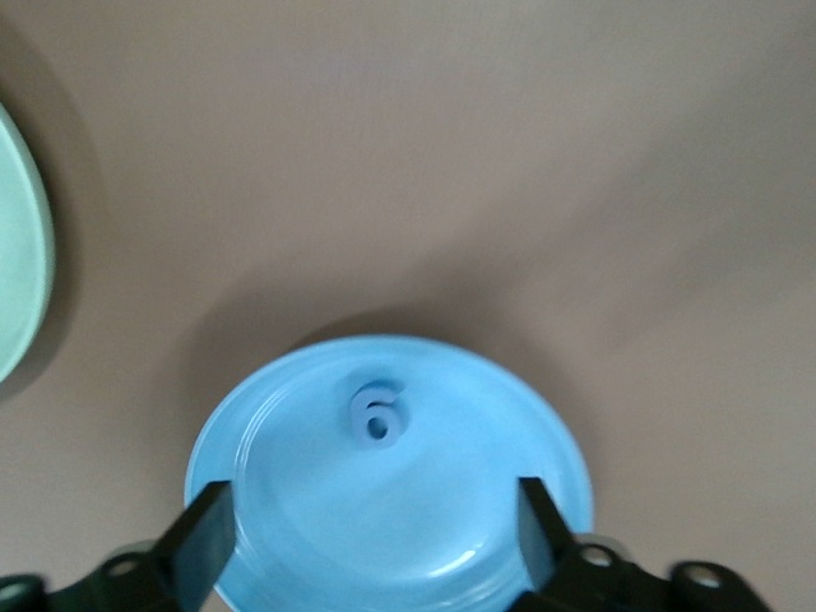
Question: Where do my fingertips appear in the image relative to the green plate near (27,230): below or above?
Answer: Below.

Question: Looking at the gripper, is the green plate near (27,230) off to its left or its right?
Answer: Left.

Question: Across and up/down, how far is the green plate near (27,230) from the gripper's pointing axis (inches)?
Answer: Left 6.0 inches, up 3.4 inches.

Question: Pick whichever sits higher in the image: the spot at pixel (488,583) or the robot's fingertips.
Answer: The robot's fingertips.

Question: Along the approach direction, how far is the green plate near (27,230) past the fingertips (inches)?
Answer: Roughly 2.2 inches.

